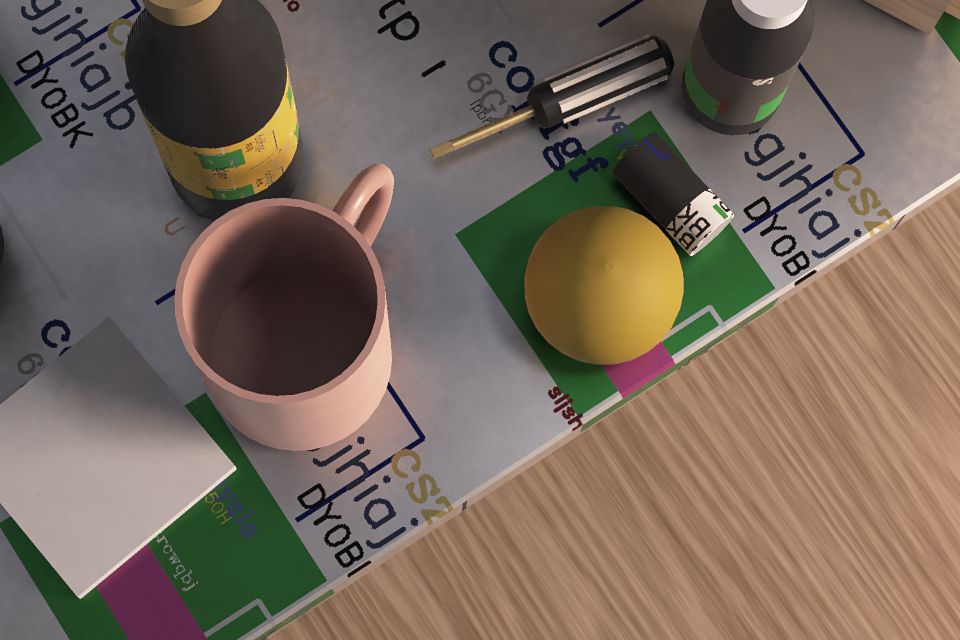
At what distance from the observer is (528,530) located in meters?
1.889

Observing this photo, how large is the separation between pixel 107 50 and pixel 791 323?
39.49 inches

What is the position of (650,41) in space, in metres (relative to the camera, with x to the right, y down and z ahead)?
(0.074, -0.121, 1.012)

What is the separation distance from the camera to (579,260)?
0.944 metres

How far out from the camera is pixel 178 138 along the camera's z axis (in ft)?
2.930

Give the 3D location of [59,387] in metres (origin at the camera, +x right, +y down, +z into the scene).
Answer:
(-0.178, 0.029, 0.986)

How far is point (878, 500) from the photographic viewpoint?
1.899 meters

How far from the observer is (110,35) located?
3.376 feet

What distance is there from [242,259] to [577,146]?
163mm

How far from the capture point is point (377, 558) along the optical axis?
3.227ft

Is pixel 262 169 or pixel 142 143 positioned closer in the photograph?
pixel 262 169

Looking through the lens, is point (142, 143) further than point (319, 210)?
Yes

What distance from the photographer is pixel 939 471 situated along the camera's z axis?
1.904m

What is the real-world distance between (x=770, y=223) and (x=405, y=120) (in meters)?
0.166

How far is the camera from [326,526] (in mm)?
984

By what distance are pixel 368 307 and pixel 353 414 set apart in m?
0.063

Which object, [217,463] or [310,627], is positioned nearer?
[217,463]
